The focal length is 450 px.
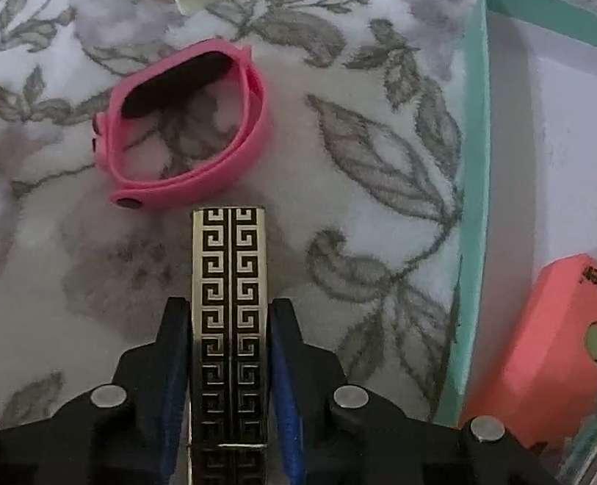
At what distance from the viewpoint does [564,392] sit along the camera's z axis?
10.0cm

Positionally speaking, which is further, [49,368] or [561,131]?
[561,131]

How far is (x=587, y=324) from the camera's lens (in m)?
0.105

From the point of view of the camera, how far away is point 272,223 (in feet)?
0.451

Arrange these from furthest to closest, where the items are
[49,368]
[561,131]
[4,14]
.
1. [4,14]
2. [561,131]
3. [49,368]

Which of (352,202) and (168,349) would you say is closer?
(168,349)

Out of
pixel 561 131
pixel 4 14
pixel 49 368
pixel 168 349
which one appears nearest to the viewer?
pixel 168 349

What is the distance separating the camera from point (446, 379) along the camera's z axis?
11.2cm

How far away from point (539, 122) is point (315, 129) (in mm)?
85

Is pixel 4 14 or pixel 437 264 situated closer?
pixel 437 264

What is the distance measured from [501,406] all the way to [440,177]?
0.075 metres

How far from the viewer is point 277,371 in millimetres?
100

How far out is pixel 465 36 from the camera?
0.161 metres

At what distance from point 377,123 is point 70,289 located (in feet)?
0.378

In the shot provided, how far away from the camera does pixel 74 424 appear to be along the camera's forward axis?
6.6 centimetres

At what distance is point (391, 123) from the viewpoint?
0.149m

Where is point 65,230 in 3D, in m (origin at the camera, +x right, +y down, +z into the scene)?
(-0.076, -0.003, 0.135)

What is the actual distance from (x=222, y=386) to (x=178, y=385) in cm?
1.7

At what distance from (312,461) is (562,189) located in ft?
0.410

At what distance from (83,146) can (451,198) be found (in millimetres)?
128

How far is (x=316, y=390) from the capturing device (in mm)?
84

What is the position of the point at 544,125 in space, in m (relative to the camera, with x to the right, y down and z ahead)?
(0.093, -0.040, 0.147)

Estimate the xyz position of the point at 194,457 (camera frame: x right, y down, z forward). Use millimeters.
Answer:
(-23, 52, 98)
